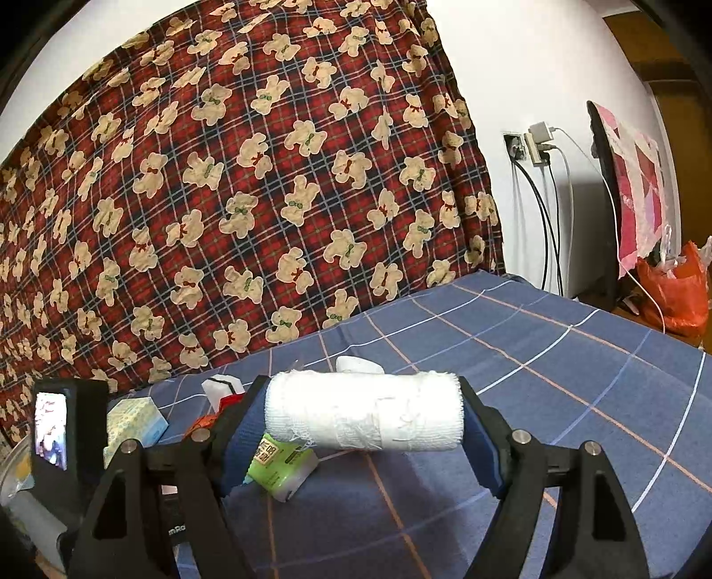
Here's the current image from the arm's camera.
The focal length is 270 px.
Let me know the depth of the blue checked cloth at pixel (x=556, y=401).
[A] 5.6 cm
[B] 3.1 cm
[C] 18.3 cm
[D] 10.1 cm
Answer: C
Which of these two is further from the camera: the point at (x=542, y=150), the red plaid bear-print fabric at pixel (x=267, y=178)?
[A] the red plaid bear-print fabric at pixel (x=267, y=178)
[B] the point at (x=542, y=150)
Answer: B
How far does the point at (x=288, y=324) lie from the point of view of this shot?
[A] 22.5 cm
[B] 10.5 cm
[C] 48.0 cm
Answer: C
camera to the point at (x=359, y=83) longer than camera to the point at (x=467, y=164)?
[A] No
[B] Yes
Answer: A
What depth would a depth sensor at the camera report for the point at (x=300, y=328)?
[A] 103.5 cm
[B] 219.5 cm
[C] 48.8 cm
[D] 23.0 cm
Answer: C
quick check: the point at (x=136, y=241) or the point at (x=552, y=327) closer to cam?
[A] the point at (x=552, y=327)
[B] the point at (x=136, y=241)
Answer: A
